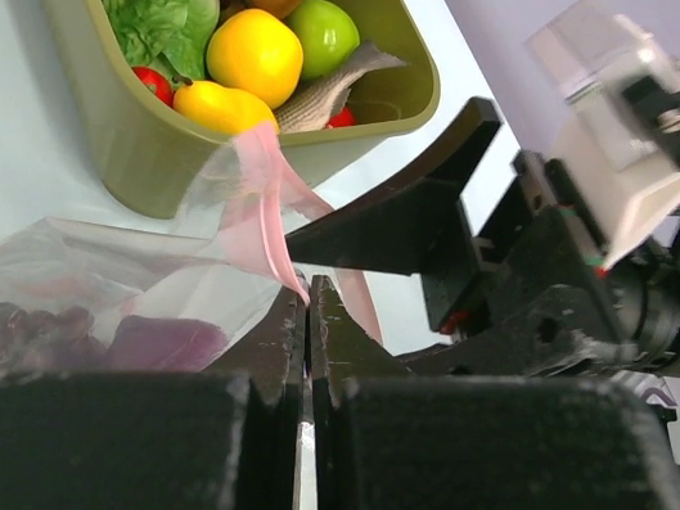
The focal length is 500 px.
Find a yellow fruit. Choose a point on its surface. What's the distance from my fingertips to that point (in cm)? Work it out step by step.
Where the fingertips would meet: pixel (305, 278), depth ≈ 14.9 cm
Yellow fruit: pixel (255, 55), depth ≈ 38.4 cm
Forward = object depth − fingertip depth = 38.4 − 14.9 = 23.5 cm
Right of the fingertips ≈ -4.1 cm
Down from the fingertips ≈ -14.2 cm
Distance = √(forward² + right² + down²) = √(23.5² + (-4.1)² + (-14.2)²) = 27.8 cm
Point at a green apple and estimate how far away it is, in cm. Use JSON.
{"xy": [327, 34], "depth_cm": 43.8}
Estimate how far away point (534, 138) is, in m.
0.791
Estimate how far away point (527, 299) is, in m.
0.168
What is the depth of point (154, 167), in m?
0.335
